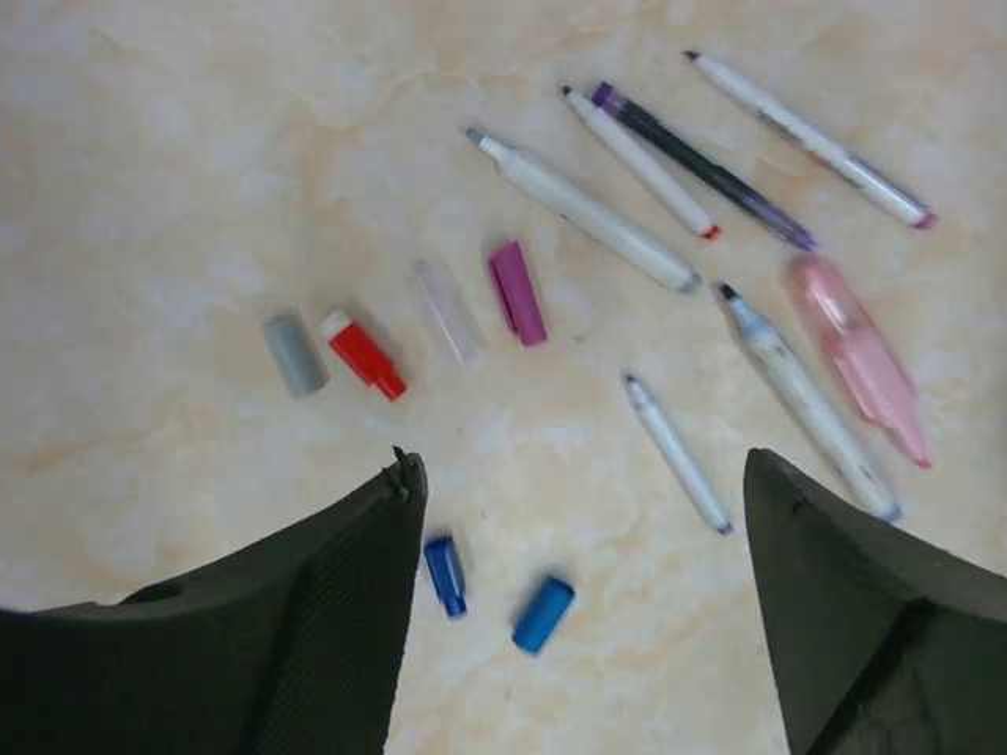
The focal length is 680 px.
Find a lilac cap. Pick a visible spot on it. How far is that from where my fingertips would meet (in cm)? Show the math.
Where the fingertips would meet: at (590, 466), depth ≈ 14.9 cm
Lilac cap: at (507, 266), depth ≈ 27.2 cm
Ahead = object depth - fingertip depth = 27.2 - 14.9 = 12.3 cm
Right of the fingertips ≈ -3.3 cm
Down from the fingertips ≈ -6.4 cm
Distance = √(ahead² + right² + down²) = √(12.3² + (-3.3)² + (-6.4)²) = 14.3 cm
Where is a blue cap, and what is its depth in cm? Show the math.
Location: (538, 620)
Edges: (521, 648), (564, 582)
Span in pixels = √((564 - 521)² + (648 - 582)²) = 79 px
True span ≈ 3.4 cm
Depth = focal length × true span / span in pixels = 680 × 3.4 / 79 = 29.3 cm
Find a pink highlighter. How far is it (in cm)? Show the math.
Location: (836, 318)
Edges: (839, 376), (888, 346)
Span in pixels = √((888 - 839)² + (376 - 346)²) = 57 px
True span ≈ 2.6 cm
Depth = focal length × true span / span in pixels = 680 × 2.6 / 57 = 31.0 cm
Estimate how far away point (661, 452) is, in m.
0.303
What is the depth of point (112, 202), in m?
0.249
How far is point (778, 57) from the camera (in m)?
0.289
